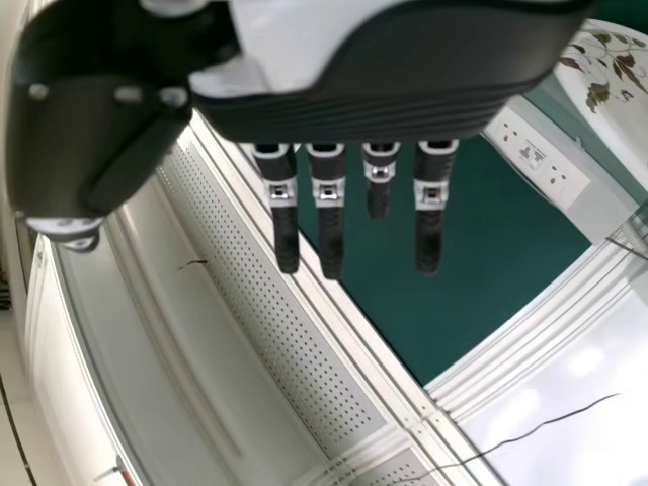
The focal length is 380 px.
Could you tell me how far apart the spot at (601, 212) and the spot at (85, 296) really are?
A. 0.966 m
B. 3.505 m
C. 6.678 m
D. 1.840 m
A. 0.966 m
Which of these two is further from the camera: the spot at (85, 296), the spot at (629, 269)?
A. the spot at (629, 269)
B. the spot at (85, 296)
B. the spot at (85, 296)
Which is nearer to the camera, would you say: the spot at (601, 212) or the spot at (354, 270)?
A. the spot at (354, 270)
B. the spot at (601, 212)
B. the spot at (601, 212)
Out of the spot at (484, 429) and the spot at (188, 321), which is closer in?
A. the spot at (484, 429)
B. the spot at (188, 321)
A. the spot at (484, 429)
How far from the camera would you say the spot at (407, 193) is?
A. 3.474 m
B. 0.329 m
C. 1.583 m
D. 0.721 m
D. 0.721 m
